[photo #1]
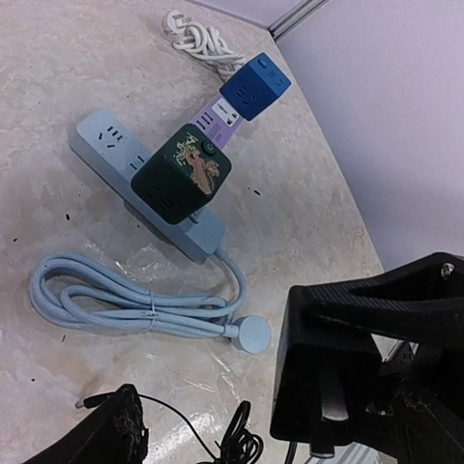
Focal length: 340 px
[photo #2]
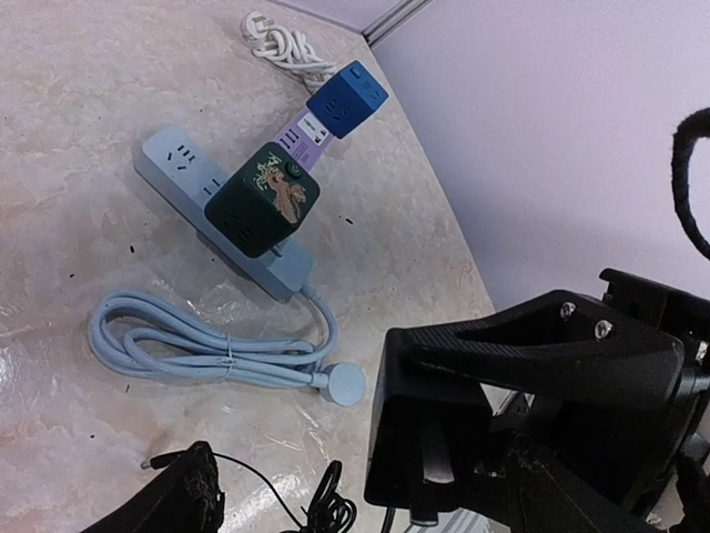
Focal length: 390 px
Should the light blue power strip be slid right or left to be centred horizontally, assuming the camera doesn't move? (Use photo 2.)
Right.
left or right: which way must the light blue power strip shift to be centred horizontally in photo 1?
Right.
